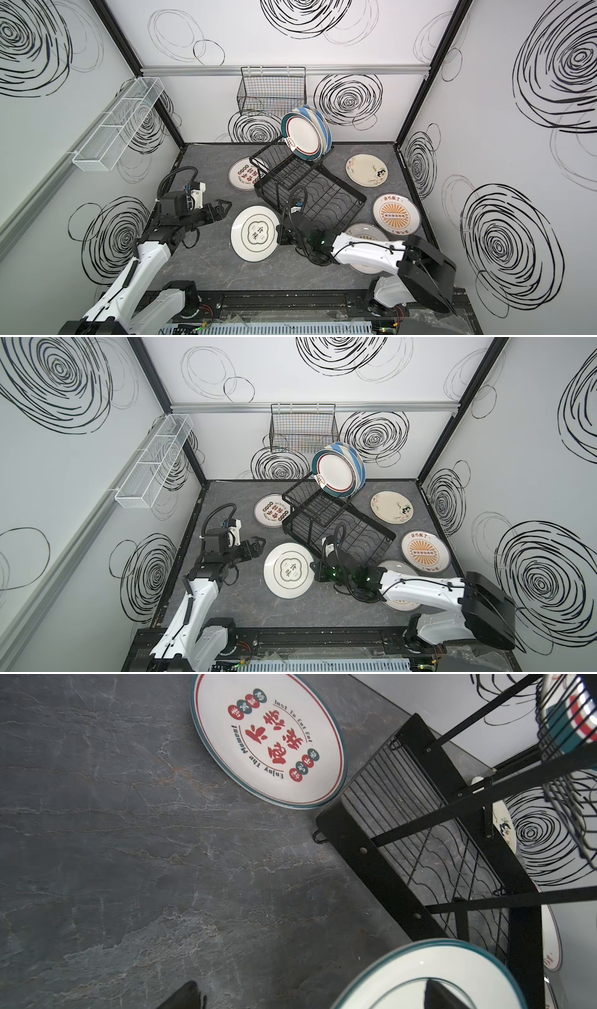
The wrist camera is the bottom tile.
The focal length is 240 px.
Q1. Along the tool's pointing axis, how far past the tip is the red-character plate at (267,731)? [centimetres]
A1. 27.3 centimetres

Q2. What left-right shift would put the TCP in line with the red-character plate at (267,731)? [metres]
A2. left by 0.056 metres

